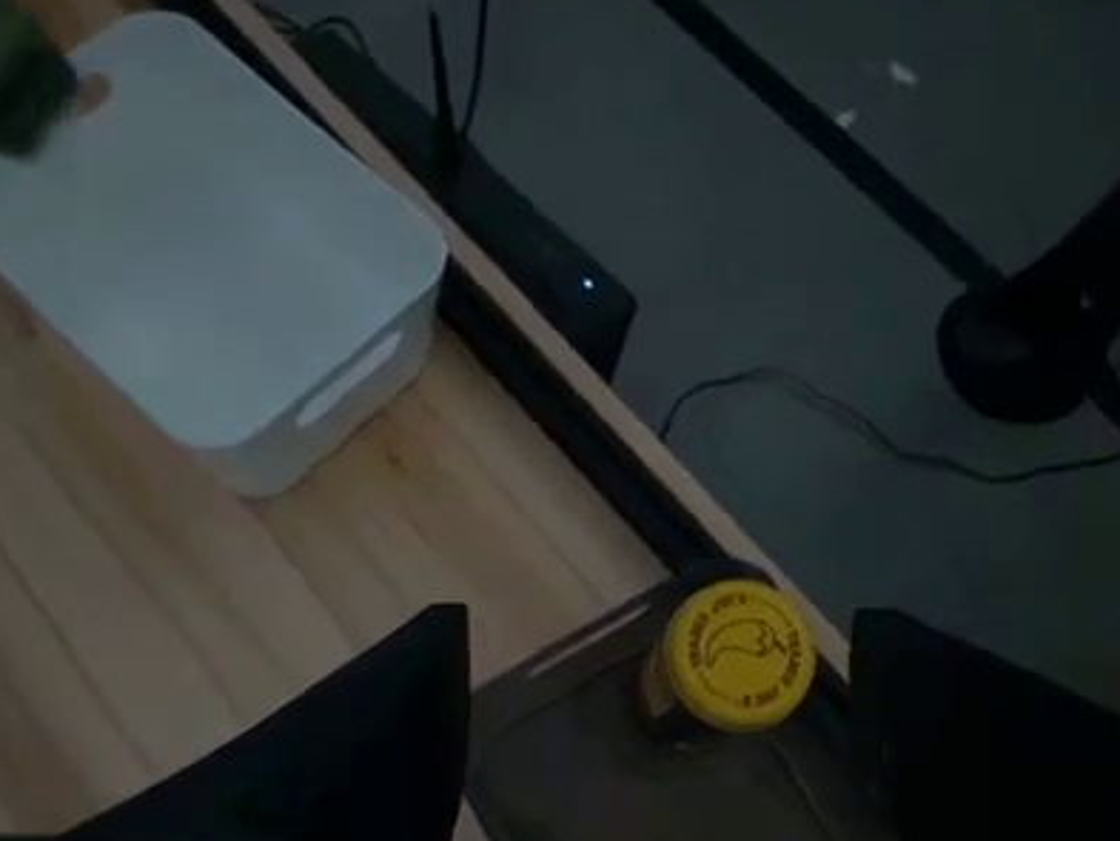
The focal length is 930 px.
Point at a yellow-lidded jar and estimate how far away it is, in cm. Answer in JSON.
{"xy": [733, 659], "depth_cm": 30.7}
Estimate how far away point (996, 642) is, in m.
1.32
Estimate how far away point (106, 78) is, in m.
0.43
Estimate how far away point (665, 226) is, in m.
1.50
